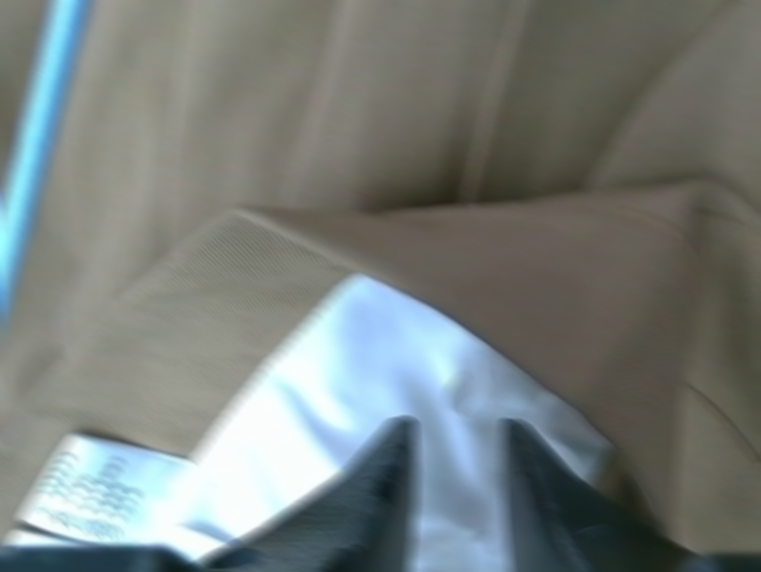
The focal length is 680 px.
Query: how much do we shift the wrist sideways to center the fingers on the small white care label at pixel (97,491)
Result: Left: 4.2 inches.
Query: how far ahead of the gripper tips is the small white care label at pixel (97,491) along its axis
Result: 0.5 inches.
